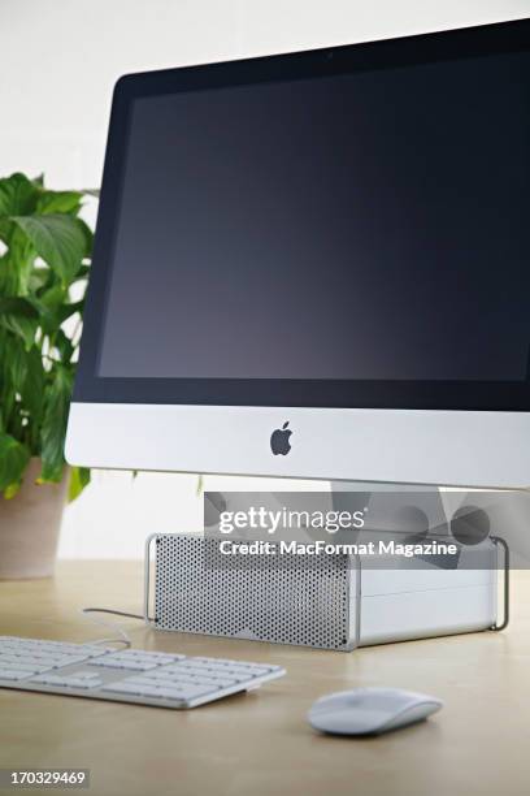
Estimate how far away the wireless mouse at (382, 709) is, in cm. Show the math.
Endpoints: (307, 715), (440, 709)
Physical span ≈ 10.1 cm
Apparent span = √((440 - 307)² + (715 - 709)²) = 133 px
Focal length ≈ 2110 px
Depth = focal length × physical span / apparent span = 2110 × 10.1 / 133 = 160.2 cm
